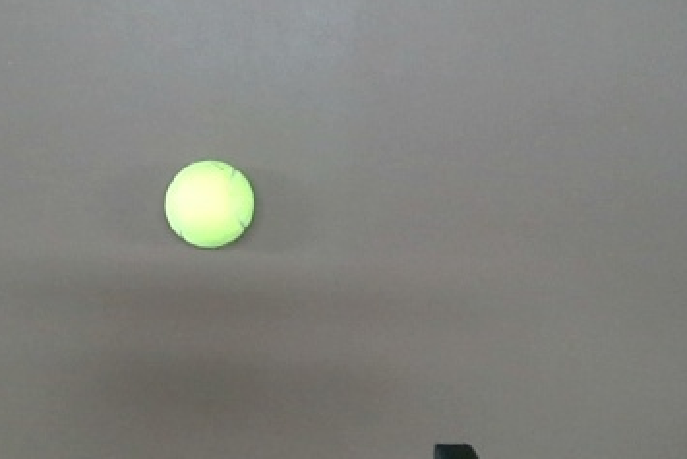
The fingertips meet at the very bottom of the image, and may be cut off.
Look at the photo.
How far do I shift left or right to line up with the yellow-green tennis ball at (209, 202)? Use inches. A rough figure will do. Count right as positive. -1
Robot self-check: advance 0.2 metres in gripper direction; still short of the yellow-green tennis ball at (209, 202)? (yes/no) yes
